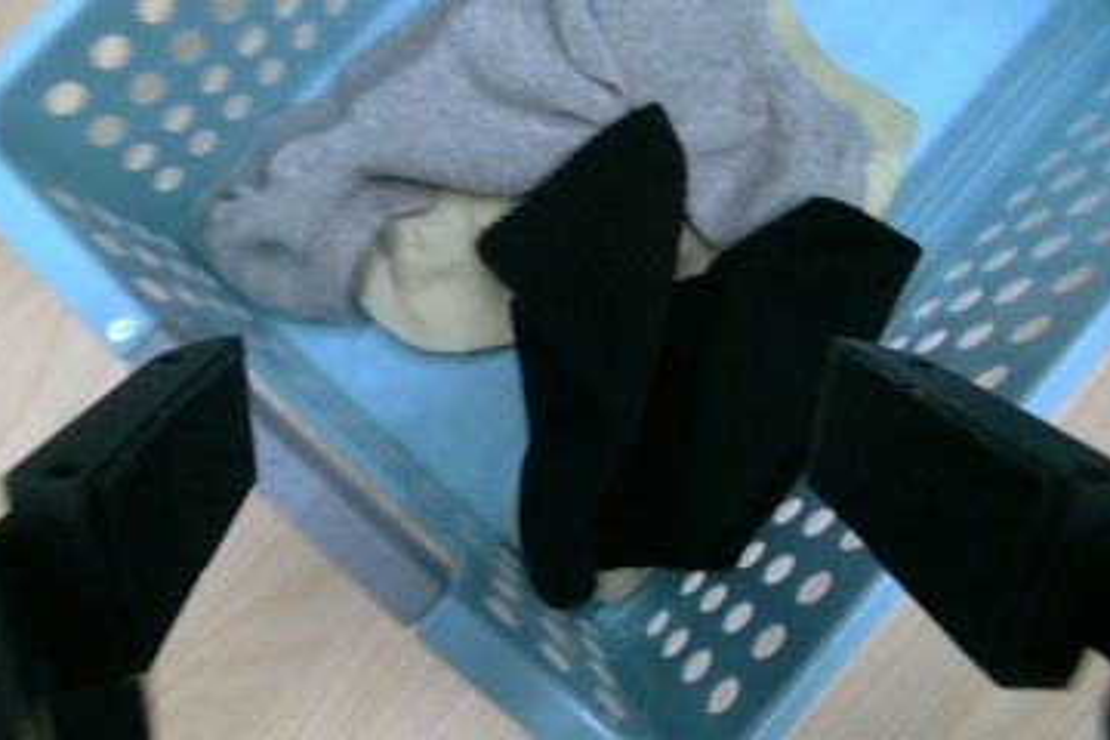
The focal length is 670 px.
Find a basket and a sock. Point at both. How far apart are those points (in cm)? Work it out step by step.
Basket: pixel (121, 100), depth ≈ 16.7 cm
Sock: pixel (581, 251), depth ≈ 18.6 cm
Offset across the image ≈ 12.3 cm
Depth offset = 18.6 − 16.7 = 1.9 cm
Distance = √(offset across the image² + depth offset²) = √(12.3² + 1.9²) = 12.4 cm
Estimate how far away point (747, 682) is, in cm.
13.8
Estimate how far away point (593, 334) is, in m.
0.171
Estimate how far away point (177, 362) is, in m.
0.088
